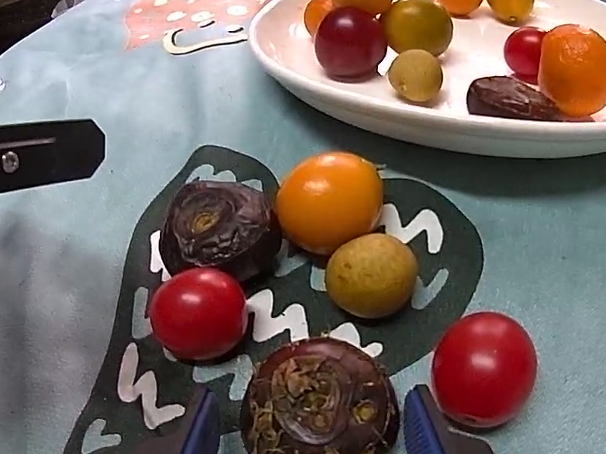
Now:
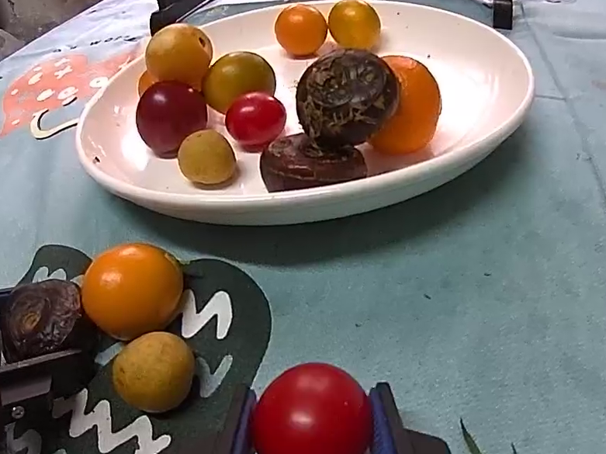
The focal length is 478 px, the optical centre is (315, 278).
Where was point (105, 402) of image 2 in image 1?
[298, 306]
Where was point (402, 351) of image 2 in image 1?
[605, 287]
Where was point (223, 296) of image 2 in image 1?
[429, 214]
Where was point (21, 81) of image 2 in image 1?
[145, 1]
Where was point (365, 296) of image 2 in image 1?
[563, 234]
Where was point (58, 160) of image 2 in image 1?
[207, 74]
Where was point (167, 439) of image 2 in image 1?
[378, 348]
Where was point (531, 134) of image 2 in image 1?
out of view
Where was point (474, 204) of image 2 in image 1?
out of view
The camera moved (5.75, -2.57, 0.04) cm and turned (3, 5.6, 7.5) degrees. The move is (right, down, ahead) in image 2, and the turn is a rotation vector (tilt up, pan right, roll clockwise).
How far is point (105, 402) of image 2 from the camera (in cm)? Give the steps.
Match in image 1: (298, 306)
Lens distortion: too large to triangulate
Estimated depth ≈ 15.8 cm
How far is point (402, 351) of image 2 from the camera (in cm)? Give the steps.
Match in image 1: (605, 287)
Lens distortion: too large to triangulate
Estimated depth ≈ 15.4 cm
